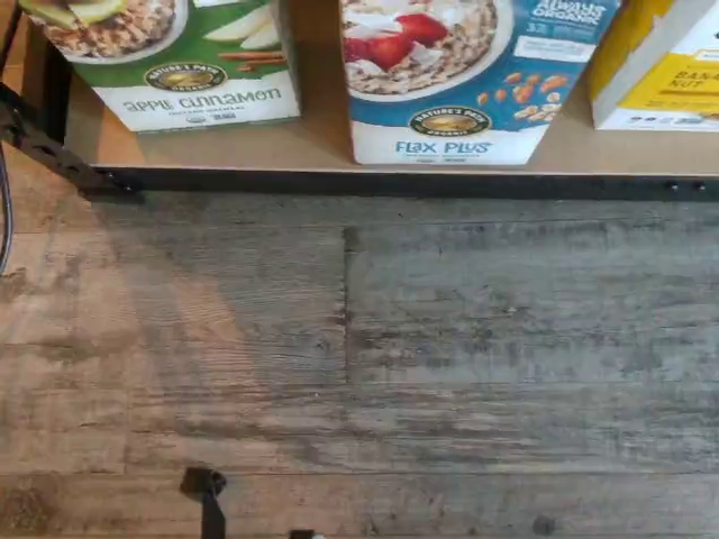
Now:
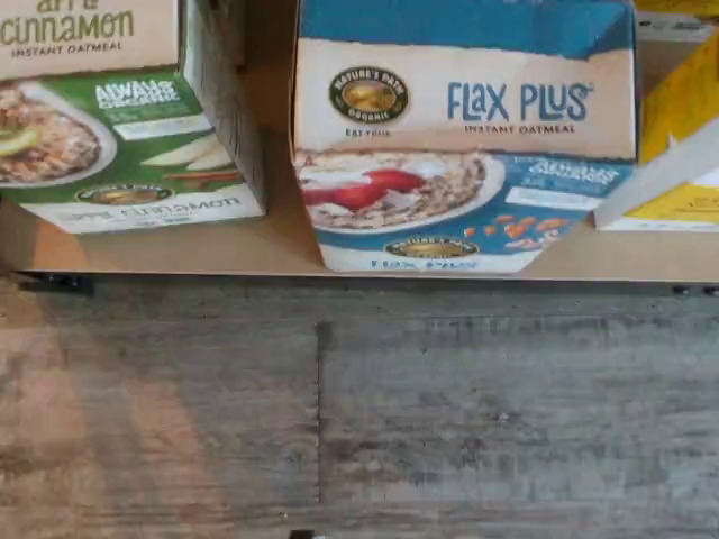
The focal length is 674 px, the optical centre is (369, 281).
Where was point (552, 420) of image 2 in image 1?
[556, 313]
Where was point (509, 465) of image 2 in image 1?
[517, 352]
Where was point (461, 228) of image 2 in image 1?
[475, 94]
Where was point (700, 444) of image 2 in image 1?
[690, 333]
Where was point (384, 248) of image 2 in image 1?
[409, 123]
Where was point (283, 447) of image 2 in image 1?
[313, 336]
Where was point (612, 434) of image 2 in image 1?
[611, 324]
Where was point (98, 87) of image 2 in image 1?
out of view
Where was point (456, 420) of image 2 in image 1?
[469, 313]
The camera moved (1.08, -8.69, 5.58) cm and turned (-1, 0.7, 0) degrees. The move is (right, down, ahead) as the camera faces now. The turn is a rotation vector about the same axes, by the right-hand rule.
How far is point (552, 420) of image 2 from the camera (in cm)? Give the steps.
In image 1: (556, 313)
Lens distortion: small
With the camera's turn undone = (556, 313) rotated by (1, -0.7, 0) degrees = (547, 301)
Disparity in y = 301 - 420 = -119 px
Pixels from centre = 301 - 281 = 20 px
Depth = (focal length * move down - pixels from centre * move ahead) / disparity = (674 * (-8.69) - 20 * 5.58) / (-119) = (-5857.06 - 111.6) / (-119) = -5968.66 / (-119) = 50.2 cm
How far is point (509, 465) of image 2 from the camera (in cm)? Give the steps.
In image 1: (517, 352)
Lens distortion: small
With the camera's turn undone = (517, 352) rotated by (1, -0.7, 0) degrees = (508, 340)
Disparity in y = 340 - 465 = -125 px
Pixels from centre = 340 - 281 = 59 px
Depth = (focal length * move down - pixels from centre * move ahead) / disparity = (674 * (-8.69) - 59 * 5.58) / (-125) = (-5857.06 - 329.22) / (-125) = -6186.28 / (-125) = 49.5 cm
